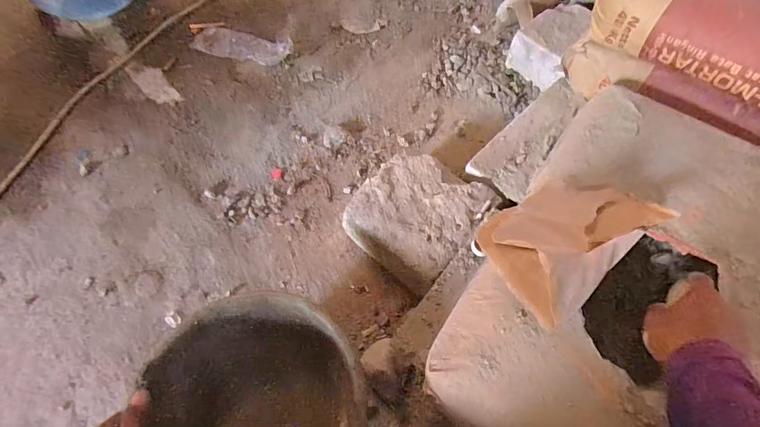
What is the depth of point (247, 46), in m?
0.963
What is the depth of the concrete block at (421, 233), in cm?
70.8
